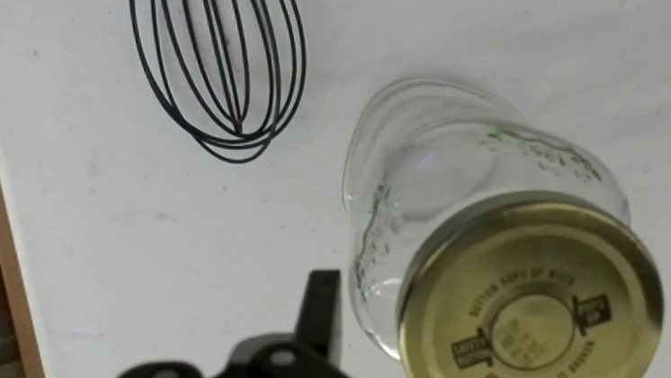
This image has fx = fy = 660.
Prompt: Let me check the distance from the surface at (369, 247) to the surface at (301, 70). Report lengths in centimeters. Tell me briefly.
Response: 13.9 centimetres

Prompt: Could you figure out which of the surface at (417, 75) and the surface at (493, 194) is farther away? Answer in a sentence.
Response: It would be the surface at (417, 75).

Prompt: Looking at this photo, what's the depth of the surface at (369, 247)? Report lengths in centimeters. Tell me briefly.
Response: About 19.8 centimetres from the camera.

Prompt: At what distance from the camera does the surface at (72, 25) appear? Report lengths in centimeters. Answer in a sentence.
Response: The camera is 31.3 centimetres from the surface at (72, 25).

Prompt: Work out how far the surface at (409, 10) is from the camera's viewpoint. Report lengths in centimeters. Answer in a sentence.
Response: The surface at (409, 10) sits about 30.7 centimetres away.

